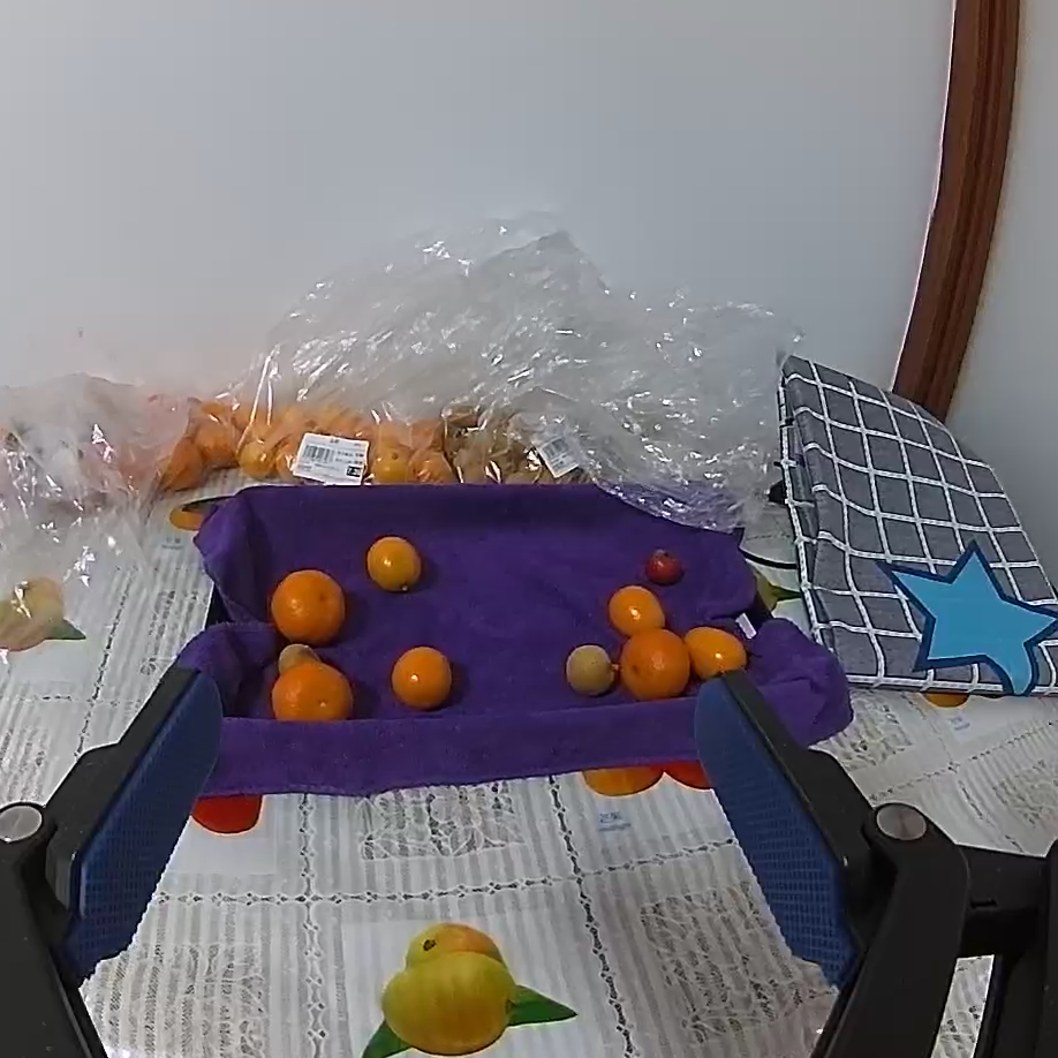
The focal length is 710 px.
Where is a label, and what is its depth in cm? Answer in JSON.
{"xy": [332, 460], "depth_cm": 53.9}
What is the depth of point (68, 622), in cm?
39.9
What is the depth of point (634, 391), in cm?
53.3
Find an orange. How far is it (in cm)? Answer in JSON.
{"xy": [307, 605], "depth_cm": 38.6}
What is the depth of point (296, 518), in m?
0.476
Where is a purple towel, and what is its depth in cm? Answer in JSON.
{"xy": [524, 569], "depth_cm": 47.4}
